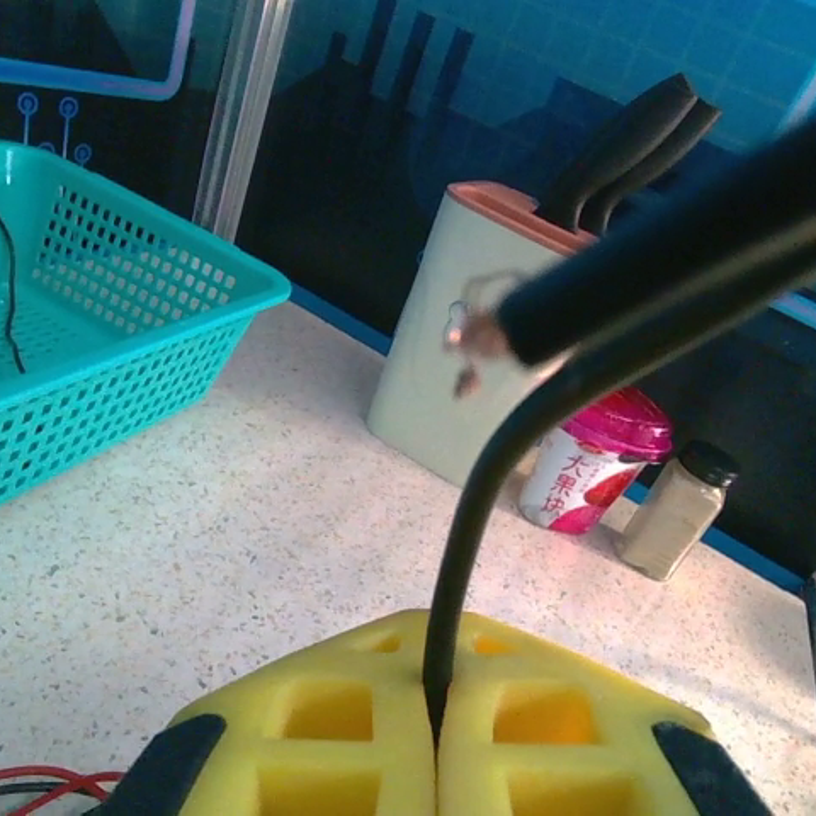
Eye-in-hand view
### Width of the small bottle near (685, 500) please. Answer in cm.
Close to 4.6cm.

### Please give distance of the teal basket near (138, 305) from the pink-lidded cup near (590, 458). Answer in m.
About 0.356m.

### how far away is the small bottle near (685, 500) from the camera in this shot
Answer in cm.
Maybe 48.2cm.

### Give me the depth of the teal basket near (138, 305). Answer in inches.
I'd estimate 19.6in.

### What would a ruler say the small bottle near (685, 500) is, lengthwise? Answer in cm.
Maybe 11.2cm.

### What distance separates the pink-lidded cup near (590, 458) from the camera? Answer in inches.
18.7in or so.

